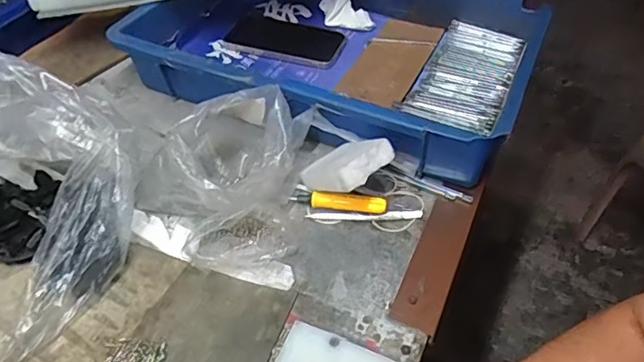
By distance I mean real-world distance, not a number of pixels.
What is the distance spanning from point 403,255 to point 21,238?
321 mm

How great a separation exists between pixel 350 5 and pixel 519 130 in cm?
85.5

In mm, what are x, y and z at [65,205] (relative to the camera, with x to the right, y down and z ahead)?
(-201, 19, 429)

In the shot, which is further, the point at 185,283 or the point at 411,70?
the point at 411,70

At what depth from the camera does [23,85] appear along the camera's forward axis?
0.449 metres

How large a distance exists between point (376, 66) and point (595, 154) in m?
0.945

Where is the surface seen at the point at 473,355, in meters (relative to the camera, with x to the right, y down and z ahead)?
(0.302, 0.346, 1.025)

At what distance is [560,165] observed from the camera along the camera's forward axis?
1.324 m

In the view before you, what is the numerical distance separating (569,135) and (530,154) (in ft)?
0.383

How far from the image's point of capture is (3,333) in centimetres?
41.6

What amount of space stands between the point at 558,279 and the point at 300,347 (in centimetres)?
88.0

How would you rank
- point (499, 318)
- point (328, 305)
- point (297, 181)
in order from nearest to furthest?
point (328, 305), point (297, 181), point (499, 318)

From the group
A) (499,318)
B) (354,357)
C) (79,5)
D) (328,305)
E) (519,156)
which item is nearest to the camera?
(354,357)

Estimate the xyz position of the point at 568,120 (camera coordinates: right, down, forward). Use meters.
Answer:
(0.719, -0.178, 1.454)

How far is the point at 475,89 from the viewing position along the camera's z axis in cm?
57.2

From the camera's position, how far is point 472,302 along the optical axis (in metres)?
1.094

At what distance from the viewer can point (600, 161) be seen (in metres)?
1.299

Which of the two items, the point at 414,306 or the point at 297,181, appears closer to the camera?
the point at 414,306

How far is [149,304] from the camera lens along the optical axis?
0.431m

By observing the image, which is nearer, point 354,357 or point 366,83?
point 354,357

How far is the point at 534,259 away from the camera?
1131 mm

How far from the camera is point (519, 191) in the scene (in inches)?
53.21

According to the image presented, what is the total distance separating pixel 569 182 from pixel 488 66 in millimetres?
871
